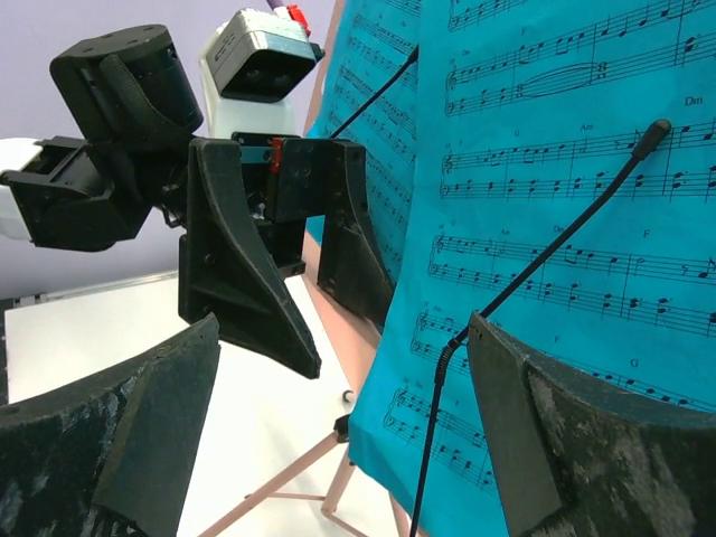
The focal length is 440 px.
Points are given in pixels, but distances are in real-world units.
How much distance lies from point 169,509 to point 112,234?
0.804ft

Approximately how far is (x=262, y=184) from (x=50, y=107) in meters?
0.568

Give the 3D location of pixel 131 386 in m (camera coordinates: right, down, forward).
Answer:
(-0.048, 0.024, 0.092)

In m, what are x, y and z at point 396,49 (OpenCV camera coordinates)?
(0.022, -0.137, 0.270)

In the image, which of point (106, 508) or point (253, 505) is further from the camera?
point (253, 505)

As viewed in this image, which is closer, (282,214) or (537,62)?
(537,62)

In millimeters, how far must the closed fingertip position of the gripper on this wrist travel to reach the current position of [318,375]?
76

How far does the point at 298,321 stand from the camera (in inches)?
8.43

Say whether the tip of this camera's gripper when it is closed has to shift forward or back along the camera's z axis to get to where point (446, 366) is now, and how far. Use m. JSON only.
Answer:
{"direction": "forward", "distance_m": 0.043}

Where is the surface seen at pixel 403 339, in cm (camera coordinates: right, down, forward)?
(2.3, 3.7, 23.9)

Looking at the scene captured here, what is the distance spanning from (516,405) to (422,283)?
0.135 metres

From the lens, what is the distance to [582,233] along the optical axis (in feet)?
0.543

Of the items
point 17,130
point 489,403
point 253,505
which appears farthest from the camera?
point 17,130

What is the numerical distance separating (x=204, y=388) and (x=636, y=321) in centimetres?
14.4

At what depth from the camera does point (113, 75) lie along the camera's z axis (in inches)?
9.56

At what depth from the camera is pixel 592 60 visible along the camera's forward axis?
0.163 m

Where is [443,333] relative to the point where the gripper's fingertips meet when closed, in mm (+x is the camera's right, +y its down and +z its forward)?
(47, 12, 69)

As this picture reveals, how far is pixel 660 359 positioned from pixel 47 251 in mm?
906

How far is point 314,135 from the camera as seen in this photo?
1.222ft

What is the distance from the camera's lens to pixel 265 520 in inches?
23.43

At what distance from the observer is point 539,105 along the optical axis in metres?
0.182

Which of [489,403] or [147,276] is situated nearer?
[489,403]

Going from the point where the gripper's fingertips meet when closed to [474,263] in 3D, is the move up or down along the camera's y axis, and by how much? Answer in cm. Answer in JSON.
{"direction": "up", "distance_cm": 2.3}

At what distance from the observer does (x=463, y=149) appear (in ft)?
0.710

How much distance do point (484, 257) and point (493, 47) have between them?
3.81 inches

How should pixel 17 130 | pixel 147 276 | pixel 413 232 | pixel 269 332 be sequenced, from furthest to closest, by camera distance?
1. pixel 147 276
2. pixel 17 130
3. pixel 413 232
4. pixel 269 332

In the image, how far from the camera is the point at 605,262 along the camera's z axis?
6.23 inches
